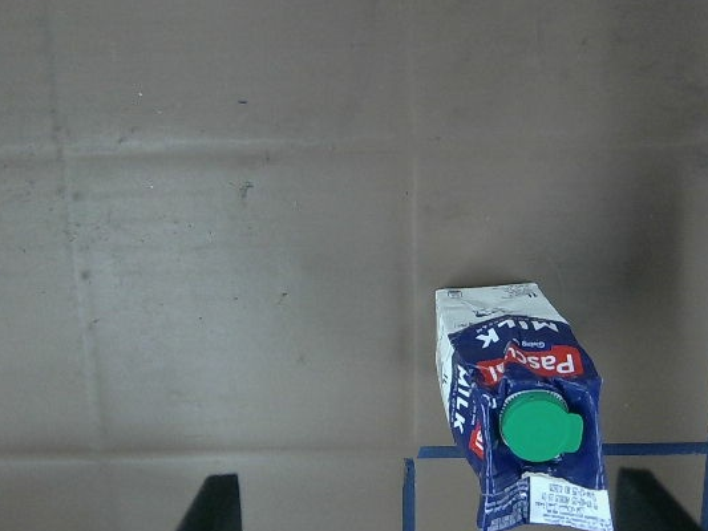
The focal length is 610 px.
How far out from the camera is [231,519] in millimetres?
139

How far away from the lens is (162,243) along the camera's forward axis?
0.467 m

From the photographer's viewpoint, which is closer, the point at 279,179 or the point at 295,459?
the point at 279,179

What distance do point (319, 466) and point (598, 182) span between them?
308mm

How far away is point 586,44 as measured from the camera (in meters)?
0.424

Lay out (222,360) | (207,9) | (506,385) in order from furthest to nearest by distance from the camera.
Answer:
(222,360), (207,9), (506,385)

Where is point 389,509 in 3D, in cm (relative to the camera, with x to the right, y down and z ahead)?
(2.9, 19.8, 49.9)

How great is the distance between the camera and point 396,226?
0.456 metres

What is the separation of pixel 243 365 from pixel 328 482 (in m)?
0.118

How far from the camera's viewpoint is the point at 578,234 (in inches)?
17.71

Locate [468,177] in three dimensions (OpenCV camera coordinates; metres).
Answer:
(0.084, -0.065, 0.446)

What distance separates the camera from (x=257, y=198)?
457 mm

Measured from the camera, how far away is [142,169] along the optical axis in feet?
1.500

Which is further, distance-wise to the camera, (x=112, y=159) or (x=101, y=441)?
(x=101, y=441)

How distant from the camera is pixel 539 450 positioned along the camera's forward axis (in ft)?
0.918

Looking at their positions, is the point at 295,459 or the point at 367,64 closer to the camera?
the point at 367,64

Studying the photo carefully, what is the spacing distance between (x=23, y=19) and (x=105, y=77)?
69mm

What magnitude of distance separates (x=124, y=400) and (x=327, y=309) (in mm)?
177

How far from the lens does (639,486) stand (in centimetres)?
13.1

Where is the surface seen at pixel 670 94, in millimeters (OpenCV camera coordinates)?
(226, -122, 428)

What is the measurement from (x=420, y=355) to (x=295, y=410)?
10.8cm

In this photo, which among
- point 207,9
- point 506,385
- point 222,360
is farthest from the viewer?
point 222,360

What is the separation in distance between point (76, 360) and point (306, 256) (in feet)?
0.650
